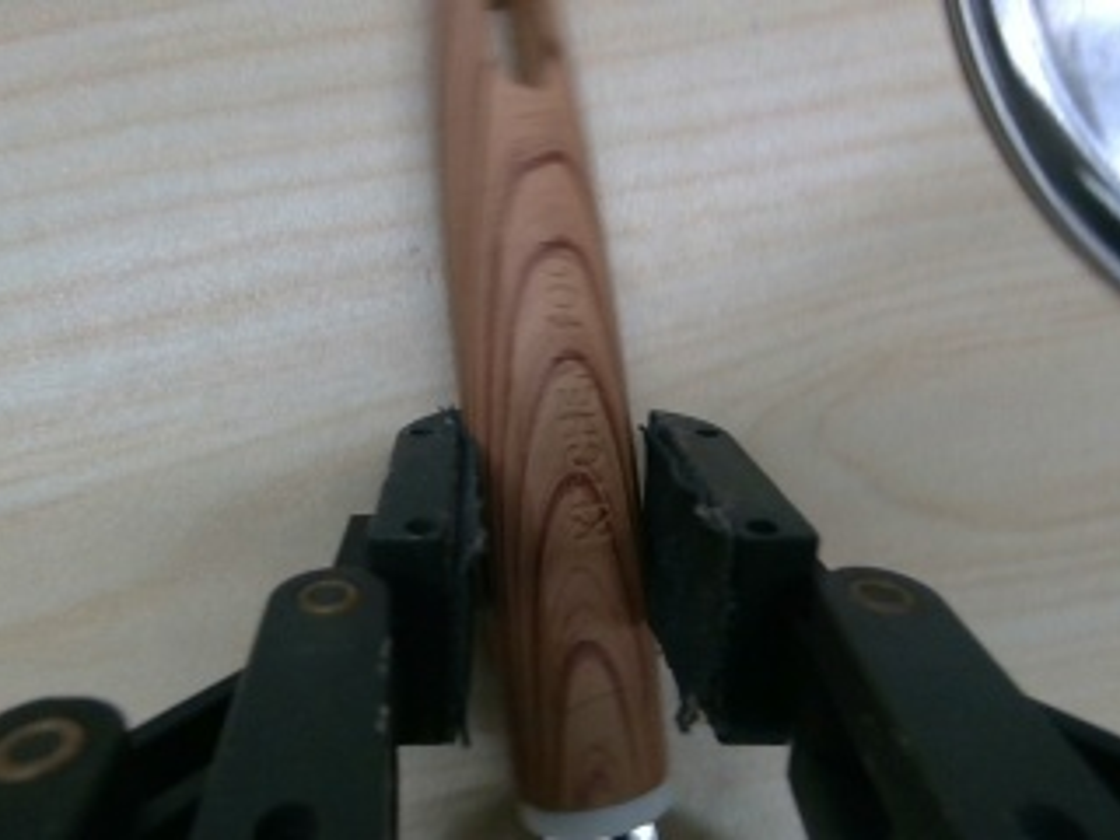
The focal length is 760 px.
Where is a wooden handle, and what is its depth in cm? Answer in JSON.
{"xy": [526, 253], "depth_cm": 10.8}
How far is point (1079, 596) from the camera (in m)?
0.123
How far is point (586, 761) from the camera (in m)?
0.091
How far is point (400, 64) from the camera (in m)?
0.117
